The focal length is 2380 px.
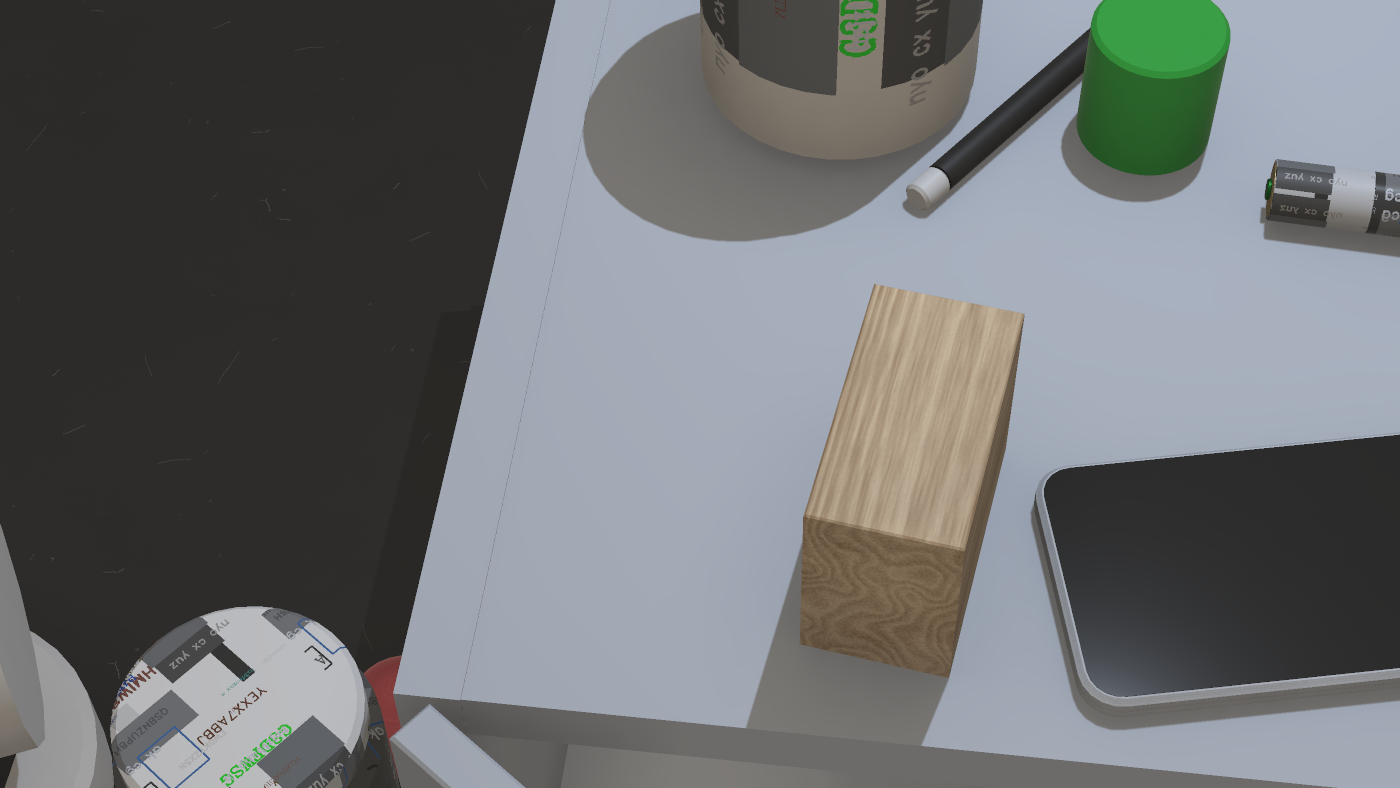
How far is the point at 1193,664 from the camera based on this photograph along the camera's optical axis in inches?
23.84

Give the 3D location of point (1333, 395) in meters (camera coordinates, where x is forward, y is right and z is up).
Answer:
(0.668, 0.178, 0.000)

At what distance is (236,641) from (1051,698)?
246 millimetres

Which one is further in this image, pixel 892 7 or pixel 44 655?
pixel 44 655

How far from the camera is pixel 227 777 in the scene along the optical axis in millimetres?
675

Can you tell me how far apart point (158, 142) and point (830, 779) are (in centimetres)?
42.9

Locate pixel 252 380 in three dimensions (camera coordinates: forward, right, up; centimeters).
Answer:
(95.2, -17.9, 0.5)

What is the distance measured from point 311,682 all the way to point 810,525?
190mm

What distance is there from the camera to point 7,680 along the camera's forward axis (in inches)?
28.26

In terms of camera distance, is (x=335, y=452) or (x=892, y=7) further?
(x=335, y=452)

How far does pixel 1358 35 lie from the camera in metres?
0.76

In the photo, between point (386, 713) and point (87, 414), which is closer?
point (386, 713)

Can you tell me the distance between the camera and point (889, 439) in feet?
1.93

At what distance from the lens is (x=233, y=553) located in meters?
0.90

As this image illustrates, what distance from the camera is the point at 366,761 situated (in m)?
0.70

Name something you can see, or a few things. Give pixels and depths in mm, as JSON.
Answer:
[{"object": "cylinder", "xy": [1152, 83], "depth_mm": 688}, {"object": "block", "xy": [908, 480], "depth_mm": 580}]

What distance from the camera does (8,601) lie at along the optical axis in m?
0.77

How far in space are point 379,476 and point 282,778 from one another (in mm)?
259
